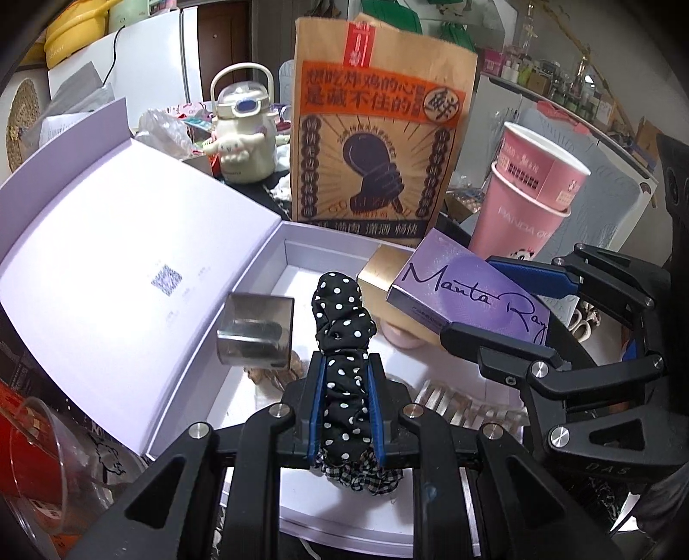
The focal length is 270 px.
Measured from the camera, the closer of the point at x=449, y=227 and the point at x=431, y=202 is the point at x=431, y=202.
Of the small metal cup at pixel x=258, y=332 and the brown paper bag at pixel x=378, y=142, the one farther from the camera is the brown paper bag.
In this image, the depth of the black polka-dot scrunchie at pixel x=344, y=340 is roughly 0.12 meters.
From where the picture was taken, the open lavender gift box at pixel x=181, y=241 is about 0.17 meters away.
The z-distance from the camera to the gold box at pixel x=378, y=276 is 0.19 meters.
